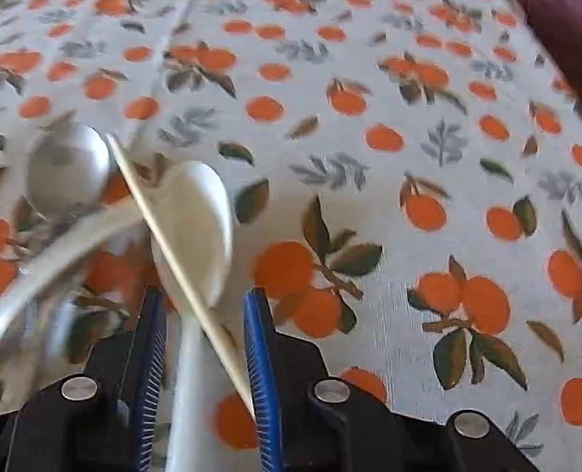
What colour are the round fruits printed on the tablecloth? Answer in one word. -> Orange
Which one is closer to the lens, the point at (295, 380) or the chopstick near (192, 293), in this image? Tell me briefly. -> The point at (295, 380), it seems.
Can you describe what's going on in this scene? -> A dark two-fingered gripper reaches over a table covered with a white cloth printed with fruits and leaves. A thin, pale stick resembling a chopstick lies across a white spoon, with another spoon and other utensils to the left. The right side of the cloth is clear of objects.
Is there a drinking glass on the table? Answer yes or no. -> No
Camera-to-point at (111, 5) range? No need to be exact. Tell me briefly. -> 32 cm, roughly.
